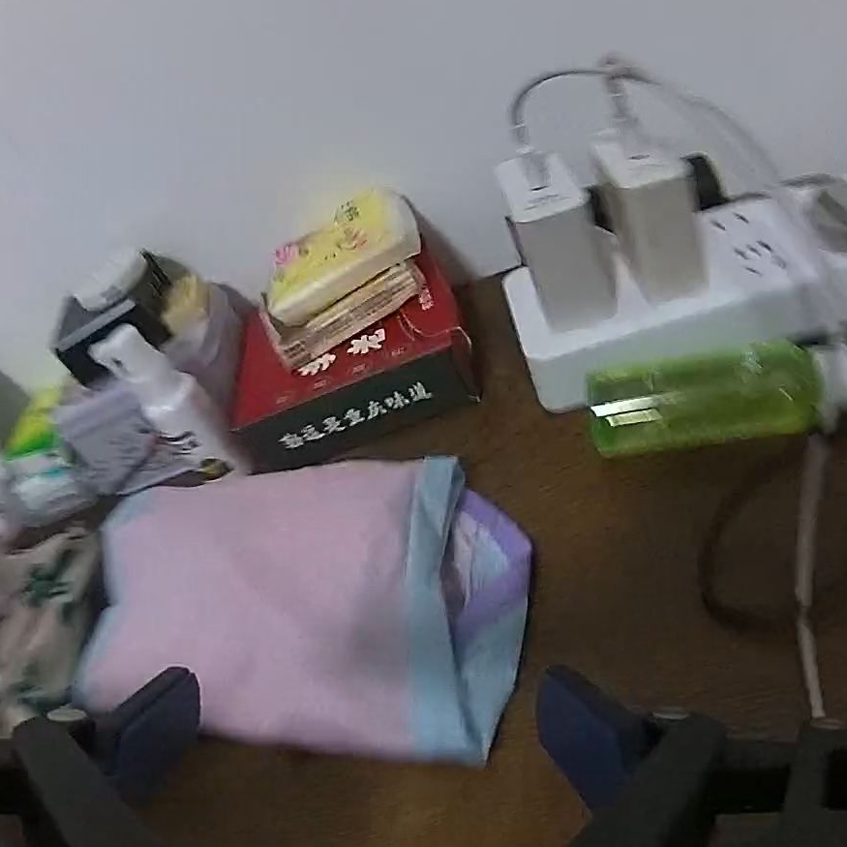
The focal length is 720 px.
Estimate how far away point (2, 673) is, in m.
0.260
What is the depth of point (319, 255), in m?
0.311
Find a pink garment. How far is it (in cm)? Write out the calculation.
Pixel: (271, 604)
Endpoints: (287, 747), (323, 465)
Size in the image = √((323 − 287)² + (747 − 465)²) = 284 px
Actual size ≈ 10.4 cm
Distance from the camera = focal length × actual size / size in the image = 720 × 10.4 / 284 = 26.4 cm
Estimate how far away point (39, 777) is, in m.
0.073
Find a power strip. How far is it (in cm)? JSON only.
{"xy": [709, 303], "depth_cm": 24.2}
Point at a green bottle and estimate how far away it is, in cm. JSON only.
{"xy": [709, 395], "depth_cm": 22.7}
